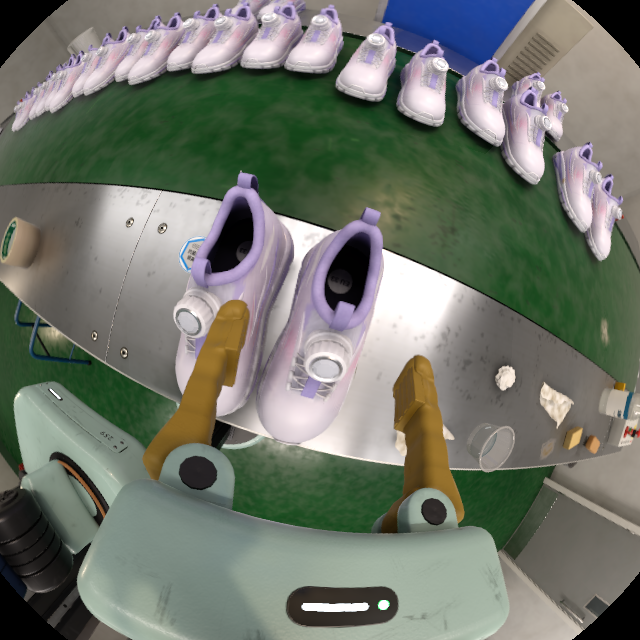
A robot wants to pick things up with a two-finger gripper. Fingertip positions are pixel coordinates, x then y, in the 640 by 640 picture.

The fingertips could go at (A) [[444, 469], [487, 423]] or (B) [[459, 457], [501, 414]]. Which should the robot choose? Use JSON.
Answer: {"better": "B", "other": "finger_hits_object"}

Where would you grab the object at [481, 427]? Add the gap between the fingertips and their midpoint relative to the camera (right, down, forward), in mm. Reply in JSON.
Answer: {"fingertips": [[462, 449], [503, 422]], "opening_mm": 82, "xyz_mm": [230, 162, 263]}

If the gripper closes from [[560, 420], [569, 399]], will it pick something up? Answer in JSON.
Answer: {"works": false, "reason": "off_balance"}

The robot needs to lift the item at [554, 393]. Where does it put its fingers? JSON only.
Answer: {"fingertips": [[551, 408], [558, 386]]}

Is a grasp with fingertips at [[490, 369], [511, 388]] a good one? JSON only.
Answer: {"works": true}

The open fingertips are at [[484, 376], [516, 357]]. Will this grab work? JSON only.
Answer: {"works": false, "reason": "slips"}

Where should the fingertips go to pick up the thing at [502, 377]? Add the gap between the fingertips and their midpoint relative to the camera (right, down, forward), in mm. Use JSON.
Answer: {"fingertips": [[497, 396], [506, 358]], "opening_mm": 56, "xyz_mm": [263, 83, 280]}

